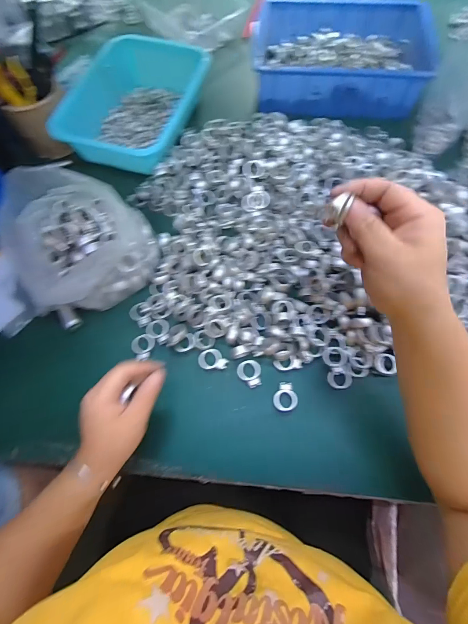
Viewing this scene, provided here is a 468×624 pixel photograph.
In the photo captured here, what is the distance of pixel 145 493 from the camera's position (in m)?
0.484

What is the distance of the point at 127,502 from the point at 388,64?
2.833ft

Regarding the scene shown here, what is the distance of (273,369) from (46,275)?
0.316 m

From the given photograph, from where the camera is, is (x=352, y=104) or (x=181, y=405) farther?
(x=352, y=104)

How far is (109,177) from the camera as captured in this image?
1.946 feet

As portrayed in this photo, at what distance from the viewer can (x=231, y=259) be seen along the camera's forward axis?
43.6cm

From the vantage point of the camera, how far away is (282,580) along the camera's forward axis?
0.246 m

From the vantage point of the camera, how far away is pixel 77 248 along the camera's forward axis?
0.399m

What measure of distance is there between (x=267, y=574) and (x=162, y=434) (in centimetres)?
18.1

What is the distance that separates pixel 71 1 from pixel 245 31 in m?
0.365

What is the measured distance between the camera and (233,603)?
22.4cm

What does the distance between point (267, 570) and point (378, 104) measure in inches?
26.83

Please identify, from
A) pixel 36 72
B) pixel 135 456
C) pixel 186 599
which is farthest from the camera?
pixel 36 72

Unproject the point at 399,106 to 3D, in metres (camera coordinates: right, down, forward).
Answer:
(0.284, -0.353, 0.532)

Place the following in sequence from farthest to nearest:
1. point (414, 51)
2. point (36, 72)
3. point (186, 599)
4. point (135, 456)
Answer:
point (414, 51) → point (36, 72) → point (135, 456) → point (186, 599)

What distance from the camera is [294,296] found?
1.409ft

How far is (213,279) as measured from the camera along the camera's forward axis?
433mm

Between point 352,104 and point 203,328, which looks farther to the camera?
point 352,104

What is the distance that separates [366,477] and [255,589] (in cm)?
18.2

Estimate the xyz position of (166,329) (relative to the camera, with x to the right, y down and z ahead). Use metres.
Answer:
(-0.091, 0.024, 0.421)

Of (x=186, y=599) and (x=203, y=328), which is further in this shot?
(x=203, y=328)

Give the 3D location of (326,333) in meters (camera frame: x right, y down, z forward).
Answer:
(0.119, 0.027, 0.397)

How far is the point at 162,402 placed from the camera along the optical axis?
386 millimetres
